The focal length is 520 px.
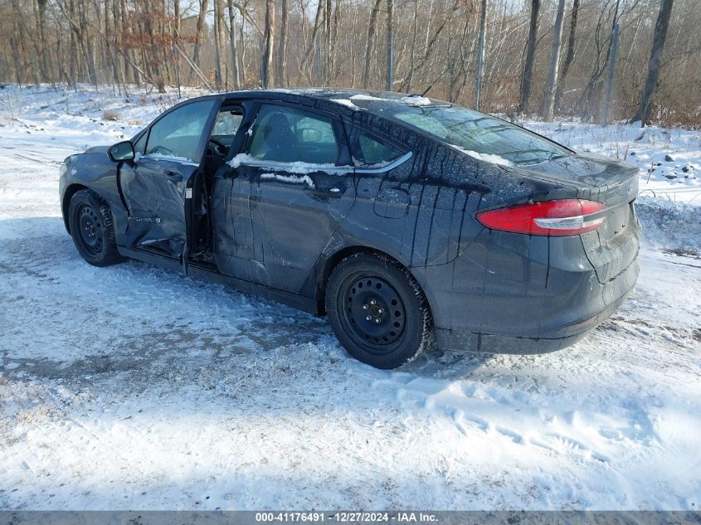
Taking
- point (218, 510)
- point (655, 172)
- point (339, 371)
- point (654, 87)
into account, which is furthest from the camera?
point (654, 87)

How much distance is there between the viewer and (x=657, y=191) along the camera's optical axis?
7.50 meters

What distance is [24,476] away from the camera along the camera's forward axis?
7.97ft

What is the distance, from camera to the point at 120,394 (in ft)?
10.2

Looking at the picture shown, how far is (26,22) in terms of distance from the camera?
39.5 m

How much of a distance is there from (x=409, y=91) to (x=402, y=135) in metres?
18.0

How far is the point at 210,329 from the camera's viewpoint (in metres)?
3.95

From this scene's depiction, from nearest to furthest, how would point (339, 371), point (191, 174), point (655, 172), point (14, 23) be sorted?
point (339, 371) → point (191, 174) → point (655, 172) → point (14, 23)

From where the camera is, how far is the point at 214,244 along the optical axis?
4137 mm

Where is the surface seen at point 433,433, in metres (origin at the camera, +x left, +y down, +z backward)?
(-0.44, 0.90, -2.76)

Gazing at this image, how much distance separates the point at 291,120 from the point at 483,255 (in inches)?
68.8

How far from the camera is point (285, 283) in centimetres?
375

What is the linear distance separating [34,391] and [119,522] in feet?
4.40

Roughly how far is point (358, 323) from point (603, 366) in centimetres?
160

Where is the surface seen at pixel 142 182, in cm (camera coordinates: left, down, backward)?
(182, -70, -458)

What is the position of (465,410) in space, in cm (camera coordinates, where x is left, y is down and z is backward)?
(-65, 83, -294)

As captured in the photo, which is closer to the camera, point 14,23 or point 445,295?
point 445,295

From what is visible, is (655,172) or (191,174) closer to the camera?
(191,174)

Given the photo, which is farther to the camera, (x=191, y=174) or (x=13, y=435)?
(x=191, y=174)

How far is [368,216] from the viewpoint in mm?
3182

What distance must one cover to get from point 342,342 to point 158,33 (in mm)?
27115

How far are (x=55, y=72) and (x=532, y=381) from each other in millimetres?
52883

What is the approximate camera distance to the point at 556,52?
13.1 m
